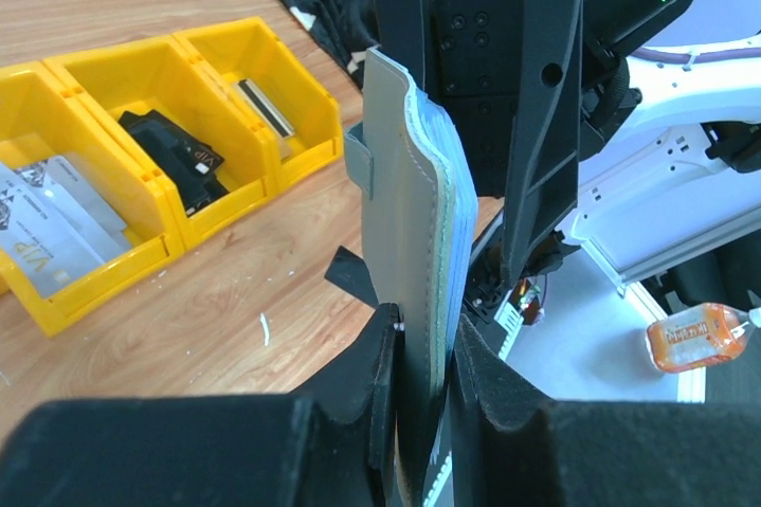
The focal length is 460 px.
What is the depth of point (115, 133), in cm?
36.9
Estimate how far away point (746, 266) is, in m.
2.370
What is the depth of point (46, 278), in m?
0.352
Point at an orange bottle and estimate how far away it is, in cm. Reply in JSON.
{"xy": [694, 340], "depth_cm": 80.9}
